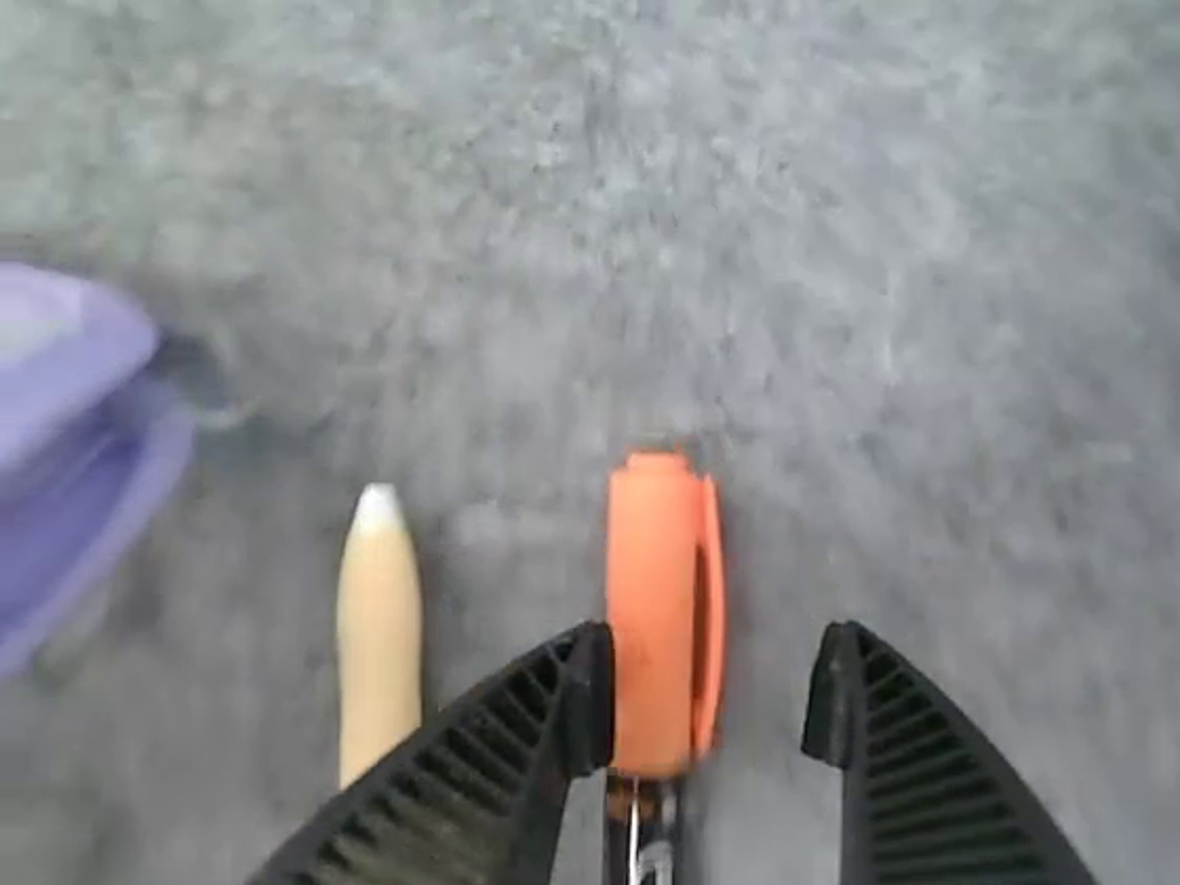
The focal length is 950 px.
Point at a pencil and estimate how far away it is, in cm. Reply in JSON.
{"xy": [382, 626], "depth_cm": 12.9}
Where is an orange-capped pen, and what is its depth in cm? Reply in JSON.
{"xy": [664, 603], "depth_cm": 12.7}
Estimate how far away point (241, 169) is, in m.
0.136
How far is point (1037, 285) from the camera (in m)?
0.134
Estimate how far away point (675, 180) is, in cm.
13.5
